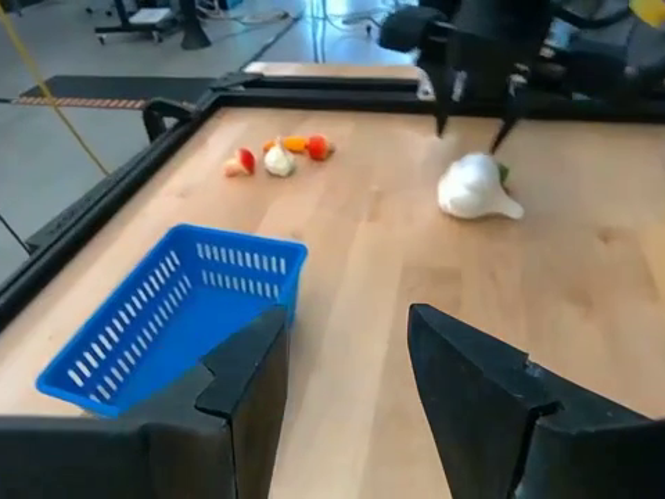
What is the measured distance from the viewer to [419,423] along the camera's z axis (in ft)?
0.893

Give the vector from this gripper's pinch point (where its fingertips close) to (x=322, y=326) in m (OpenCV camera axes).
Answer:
(-0.013, 0.037, 0.223)

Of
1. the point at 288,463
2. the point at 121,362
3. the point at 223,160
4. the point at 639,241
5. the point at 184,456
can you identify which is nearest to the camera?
the point at 184,456

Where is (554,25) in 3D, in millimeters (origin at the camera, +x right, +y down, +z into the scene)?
(161, -162, 334)

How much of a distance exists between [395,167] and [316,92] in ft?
0.662

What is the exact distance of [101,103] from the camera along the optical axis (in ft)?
9.362

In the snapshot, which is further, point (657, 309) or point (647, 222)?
point (647, 222)

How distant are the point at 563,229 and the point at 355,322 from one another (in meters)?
0.208

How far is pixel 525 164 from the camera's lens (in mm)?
481

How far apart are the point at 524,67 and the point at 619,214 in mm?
187

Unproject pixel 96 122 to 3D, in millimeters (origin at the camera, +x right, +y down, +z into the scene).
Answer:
(-1428, -766, 2635)

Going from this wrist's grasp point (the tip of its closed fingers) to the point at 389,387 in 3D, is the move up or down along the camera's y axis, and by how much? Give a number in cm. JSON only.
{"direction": "down", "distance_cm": 6.9}

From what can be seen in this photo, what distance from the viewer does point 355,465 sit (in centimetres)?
25.5

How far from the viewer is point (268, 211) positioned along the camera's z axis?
0.446 metres

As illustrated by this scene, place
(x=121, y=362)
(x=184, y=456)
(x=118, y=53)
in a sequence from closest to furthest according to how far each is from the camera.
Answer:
(x=184, y=456) → (x=121, y=362) → (x=118, y=53)

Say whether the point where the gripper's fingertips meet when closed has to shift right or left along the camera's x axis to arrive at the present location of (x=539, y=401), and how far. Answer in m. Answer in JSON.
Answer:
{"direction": "right", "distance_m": 0.024}

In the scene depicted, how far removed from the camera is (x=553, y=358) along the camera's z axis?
0.302 meters

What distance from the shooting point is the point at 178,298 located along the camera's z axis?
1.131 ft

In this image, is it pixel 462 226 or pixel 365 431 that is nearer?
pixel 365 431

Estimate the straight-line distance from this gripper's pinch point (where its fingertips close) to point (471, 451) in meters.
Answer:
0.041

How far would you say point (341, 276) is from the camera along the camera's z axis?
371 millimetres

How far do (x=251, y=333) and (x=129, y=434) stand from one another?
2.07 inches

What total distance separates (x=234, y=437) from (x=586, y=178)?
0.487 m

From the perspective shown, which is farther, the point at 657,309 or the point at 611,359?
the point at 657,309

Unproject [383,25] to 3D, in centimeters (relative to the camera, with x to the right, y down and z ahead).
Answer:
(4.1, -18.6, 37.6)

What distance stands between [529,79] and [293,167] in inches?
9.89

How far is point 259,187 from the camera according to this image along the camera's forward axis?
47.8 cm
